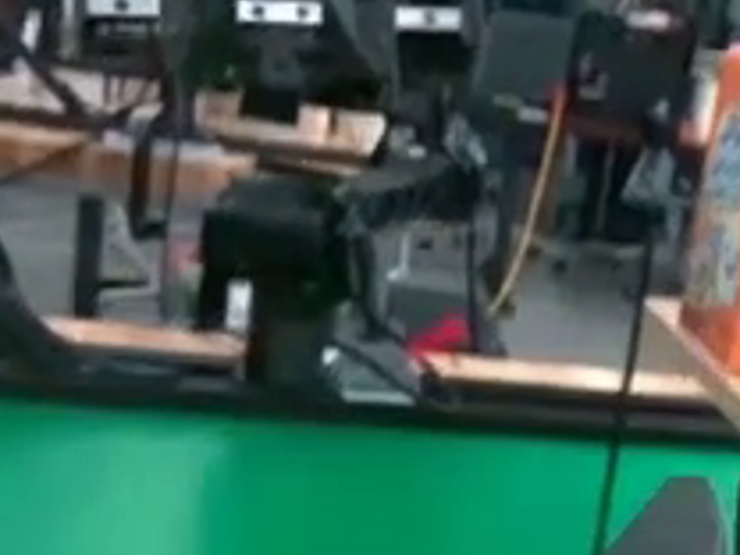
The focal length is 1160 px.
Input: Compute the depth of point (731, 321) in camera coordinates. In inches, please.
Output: 17.0 inches
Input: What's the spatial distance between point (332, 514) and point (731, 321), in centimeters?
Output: 26.7 centimeters
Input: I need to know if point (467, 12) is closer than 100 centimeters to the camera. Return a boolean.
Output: true
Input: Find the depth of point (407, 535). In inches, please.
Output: 23.5 inches
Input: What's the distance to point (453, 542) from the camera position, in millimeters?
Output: 589 millimeters
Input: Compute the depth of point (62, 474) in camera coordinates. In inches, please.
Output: 25.8 inches
